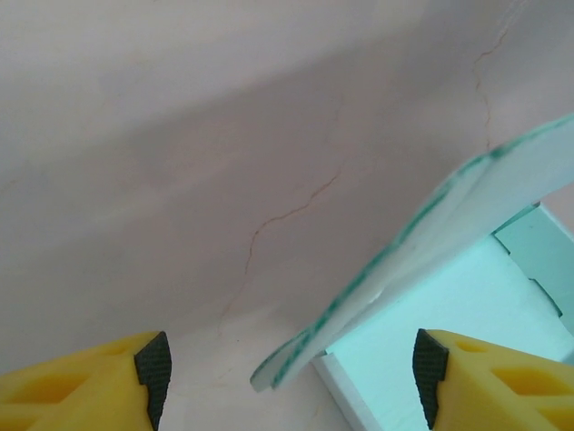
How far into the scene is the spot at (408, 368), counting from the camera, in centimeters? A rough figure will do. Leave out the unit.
20
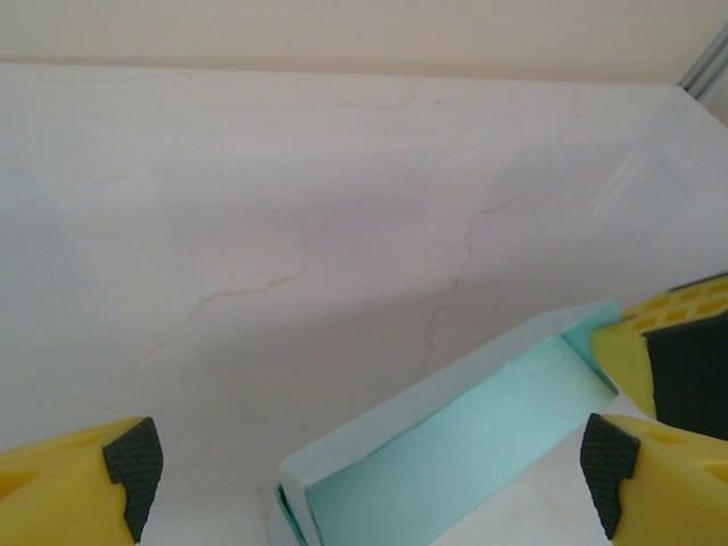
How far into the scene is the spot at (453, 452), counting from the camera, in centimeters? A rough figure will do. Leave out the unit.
17
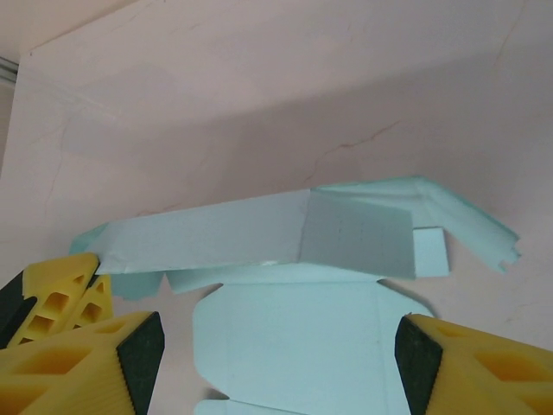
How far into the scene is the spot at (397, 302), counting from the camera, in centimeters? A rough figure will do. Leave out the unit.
24
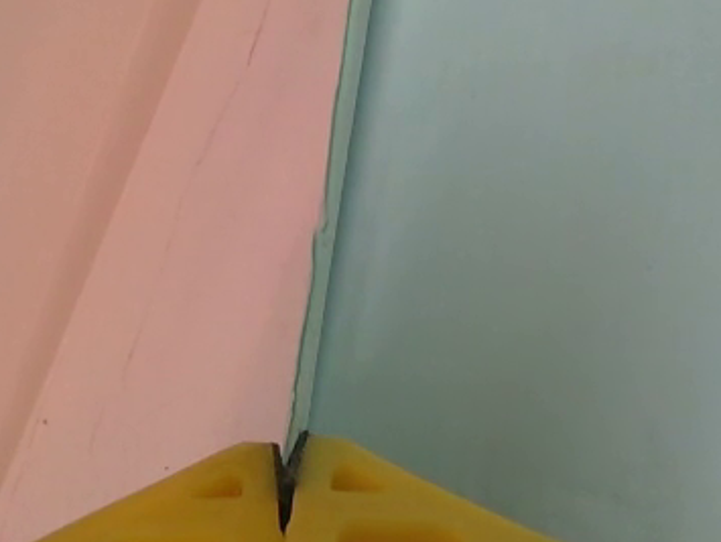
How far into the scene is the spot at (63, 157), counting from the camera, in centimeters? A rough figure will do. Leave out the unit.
37
